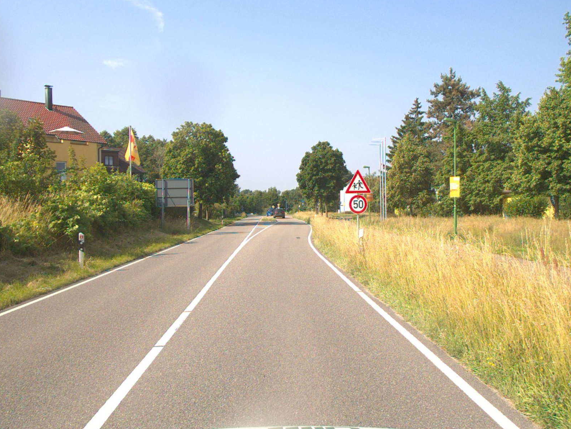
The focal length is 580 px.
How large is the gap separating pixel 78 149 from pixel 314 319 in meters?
43.0

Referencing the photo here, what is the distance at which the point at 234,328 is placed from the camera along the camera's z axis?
299 inches

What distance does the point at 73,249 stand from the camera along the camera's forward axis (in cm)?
1939

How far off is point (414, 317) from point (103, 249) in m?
16.0

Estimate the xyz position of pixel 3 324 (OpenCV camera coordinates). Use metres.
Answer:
(-4.11, 1.53, 8.44)

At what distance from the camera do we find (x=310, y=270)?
48.8 ft

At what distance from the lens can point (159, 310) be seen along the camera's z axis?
9.08m

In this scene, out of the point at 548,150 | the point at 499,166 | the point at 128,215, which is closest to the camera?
the point at 128,215

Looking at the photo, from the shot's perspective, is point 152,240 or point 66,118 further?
point 66,118

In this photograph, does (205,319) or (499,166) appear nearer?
(205,319)

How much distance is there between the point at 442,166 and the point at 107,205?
37.2m

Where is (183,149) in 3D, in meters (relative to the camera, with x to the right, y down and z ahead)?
(-11.69, -7.13, 66.71)

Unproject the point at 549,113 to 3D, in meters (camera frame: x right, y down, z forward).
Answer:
(15.29, -5.59, 33.70)

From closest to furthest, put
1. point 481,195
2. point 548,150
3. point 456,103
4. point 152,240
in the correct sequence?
1. point 152,240
2. point 548,150
3. point 481,195
4. point 456,103

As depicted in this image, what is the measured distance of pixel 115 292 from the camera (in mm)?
11205

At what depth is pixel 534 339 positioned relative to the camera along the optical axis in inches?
216

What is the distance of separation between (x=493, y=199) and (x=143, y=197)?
29.8 m

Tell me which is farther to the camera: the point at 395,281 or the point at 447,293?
the point at 395,281

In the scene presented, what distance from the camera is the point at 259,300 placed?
32.3 feet

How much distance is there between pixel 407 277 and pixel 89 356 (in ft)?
18.8

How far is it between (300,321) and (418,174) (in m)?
52.8

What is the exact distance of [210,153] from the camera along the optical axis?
64.1m

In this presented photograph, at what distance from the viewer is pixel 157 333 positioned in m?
7.24
